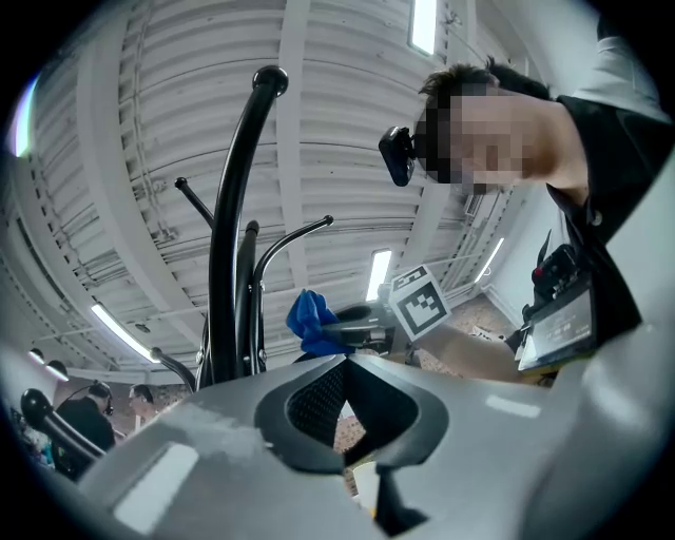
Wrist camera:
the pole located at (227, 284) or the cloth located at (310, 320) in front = the pole
